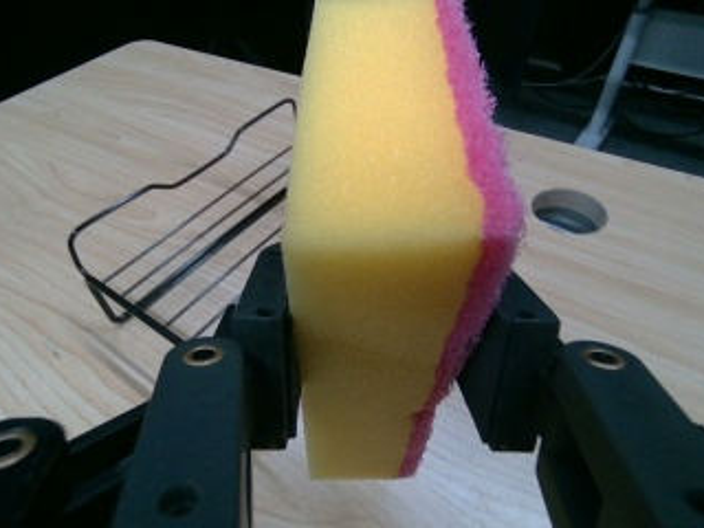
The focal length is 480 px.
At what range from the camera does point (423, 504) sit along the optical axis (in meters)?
0.208

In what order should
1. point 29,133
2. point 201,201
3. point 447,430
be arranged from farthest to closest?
1. point 29,133
2. point 201,201
3. point 447,430

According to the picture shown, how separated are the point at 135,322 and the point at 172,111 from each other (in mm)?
265

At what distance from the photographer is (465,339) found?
0.253 feet

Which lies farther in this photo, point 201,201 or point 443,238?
point 201,201

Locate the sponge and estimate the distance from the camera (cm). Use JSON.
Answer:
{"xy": [399, 232], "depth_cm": 6.4}

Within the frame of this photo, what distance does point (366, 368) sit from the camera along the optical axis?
8.3 centimetres

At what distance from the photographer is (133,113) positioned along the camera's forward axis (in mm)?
465

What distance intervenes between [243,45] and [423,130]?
1552mm

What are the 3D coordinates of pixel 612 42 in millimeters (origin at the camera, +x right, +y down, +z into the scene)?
(865, -735, 1607)

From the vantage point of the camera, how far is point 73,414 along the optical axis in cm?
24.1

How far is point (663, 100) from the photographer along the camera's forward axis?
174.0cm

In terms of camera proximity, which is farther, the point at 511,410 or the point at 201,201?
the point at 201,201

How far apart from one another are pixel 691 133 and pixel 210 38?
156.3 cm

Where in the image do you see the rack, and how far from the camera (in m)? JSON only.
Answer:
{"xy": [183, 247], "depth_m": 0.327}

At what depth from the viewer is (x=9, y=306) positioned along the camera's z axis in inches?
11.54

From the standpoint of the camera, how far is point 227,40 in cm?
143.3

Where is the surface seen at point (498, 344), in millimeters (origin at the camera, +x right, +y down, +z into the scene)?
(24, 13, 80)
